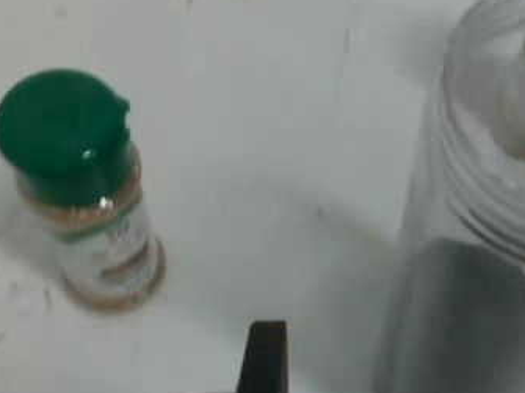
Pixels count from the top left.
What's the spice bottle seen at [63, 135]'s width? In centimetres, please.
3.5 cm
